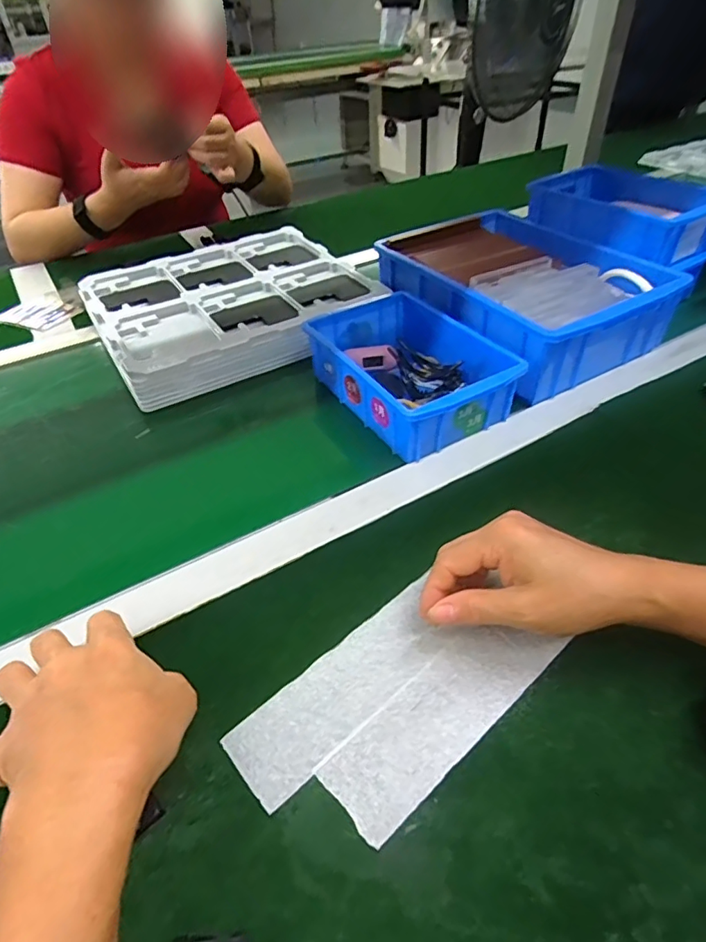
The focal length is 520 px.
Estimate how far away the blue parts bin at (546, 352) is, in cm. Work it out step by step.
Endpoints: (373, 246), (661, 344)
Actual size ≈ 34.8 cm
Apparent size = √((661 − 373)² + (344 − 246)²) = 304 px
Depth = focal length × actual size ÷ apparent size = 520 × 34.8 ÷ 304 = 59.5 cm
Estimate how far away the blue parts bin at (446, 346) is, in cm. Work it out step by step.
Endpoints: (352, 306), (481, 431)
Actual size ≈ 17.8 cm
Apparent size = √((481 − 352)² + (431 − 306)²) = 180 px
Depth = focal length × actual size ÷ apparent size = 520 × 17.8 ÷ 180 = 51.4 cm
